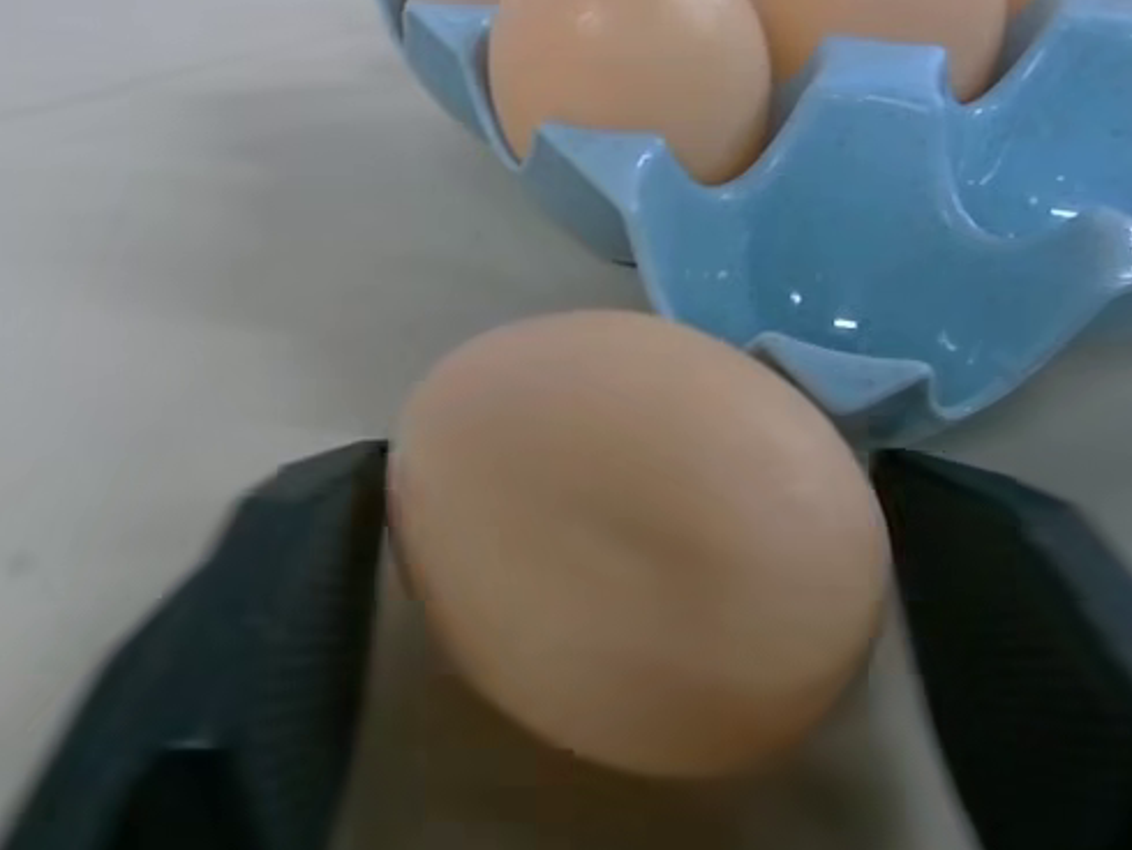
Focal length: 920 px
To pick up the loose egg, how wide is it across? Reply in plain English.
The width across the loose egg works out to 0.047 metres.
Which of the cup and the loose egg is at the greater distance from the camera? Reply in plain English.
Of the cup and the loose egg, the more distant from the viewpoint is the cup.
